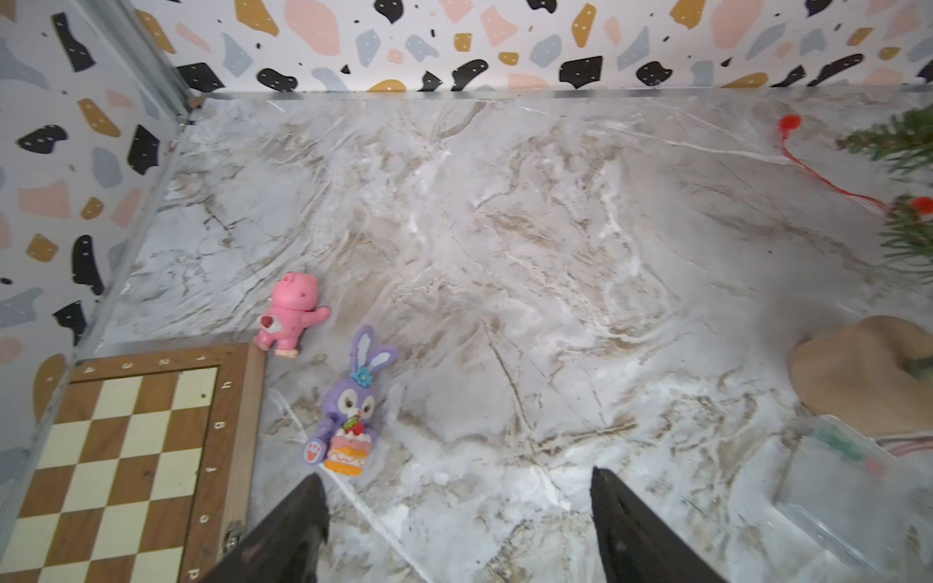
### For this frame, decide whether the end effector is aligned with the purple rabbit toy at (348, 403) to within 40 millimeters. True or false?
false

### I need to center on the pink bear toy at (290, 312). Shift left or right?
left

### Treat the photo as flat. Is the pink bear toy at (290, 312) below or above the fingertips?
above

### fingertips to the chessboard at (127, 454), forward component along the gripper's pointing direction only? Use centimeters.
8.6 centimeters

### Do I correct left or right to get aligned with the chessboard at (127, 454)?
left

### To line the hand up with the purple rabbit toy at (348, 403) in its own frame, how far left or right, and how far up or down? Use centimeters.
7.9 centimeters left, 7.4 centimeters down

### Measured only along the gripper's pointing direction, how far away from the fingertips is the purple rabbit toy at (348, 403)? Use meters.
0.113 meters

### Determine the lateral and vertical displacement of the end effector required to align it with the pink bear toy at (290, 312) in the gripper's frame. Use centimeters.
13.5 centimeters left, 3.6 centimeters down

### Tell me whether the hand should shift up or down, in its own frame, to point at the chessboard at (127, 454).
down

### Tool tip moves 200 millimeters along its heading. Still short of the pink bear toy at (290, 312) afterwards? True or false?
false

